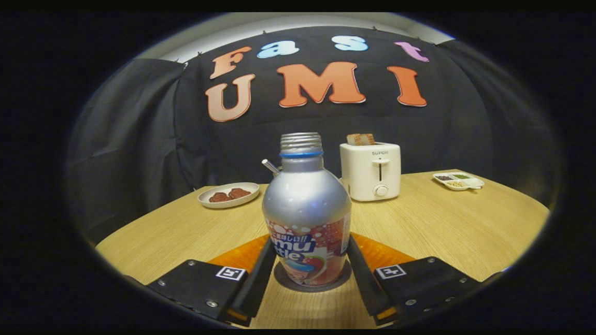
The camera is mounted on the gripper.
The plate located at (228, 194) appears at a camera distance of 52.8 centimetres.
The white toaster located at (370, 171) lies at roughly 36.7 centimetres from the camera.
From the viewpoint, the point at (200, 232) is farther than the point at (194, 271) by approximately 24.1 centimetres.
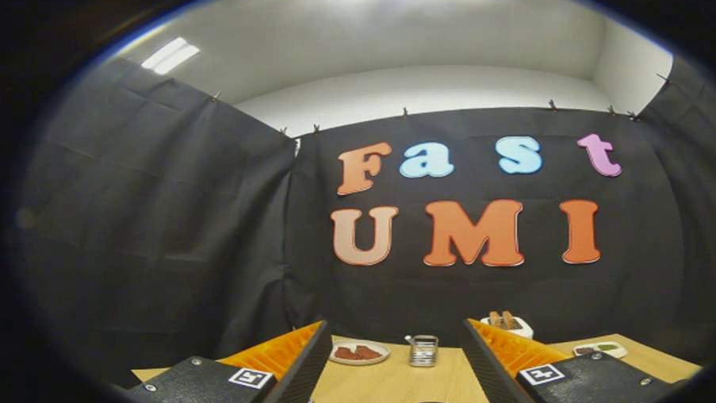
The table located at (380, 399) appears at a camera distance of 42.3 centimetres.
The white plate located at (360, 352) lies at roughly 70.6 centimetres from the camera.
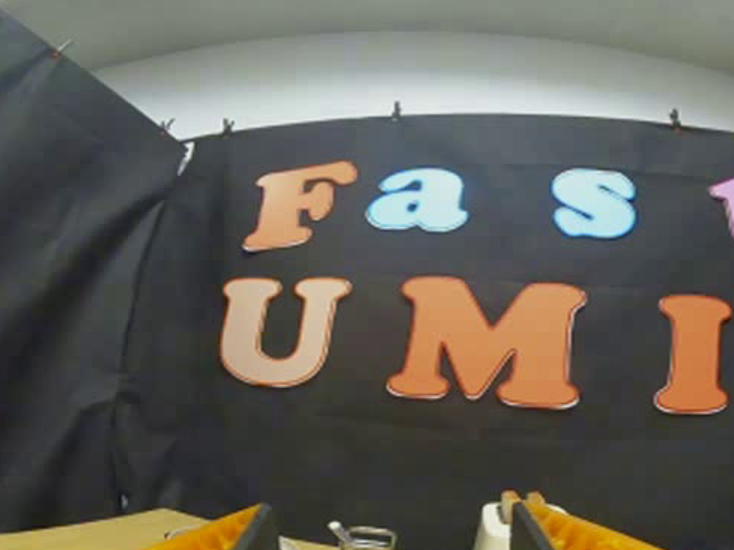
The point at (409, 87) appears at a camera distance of 142.5 centimetres.
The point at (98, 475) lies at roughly 96.3 centimetres from the camera.
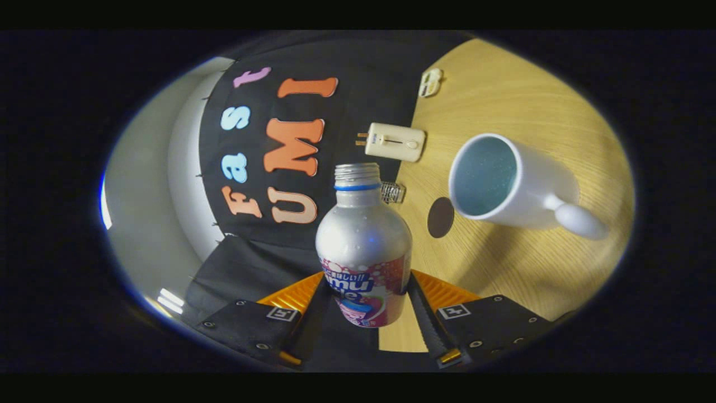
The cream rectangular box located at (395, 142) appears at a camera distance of 46.9 centimetres.
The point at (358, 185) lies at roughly 10.3 centimetres from the camera.
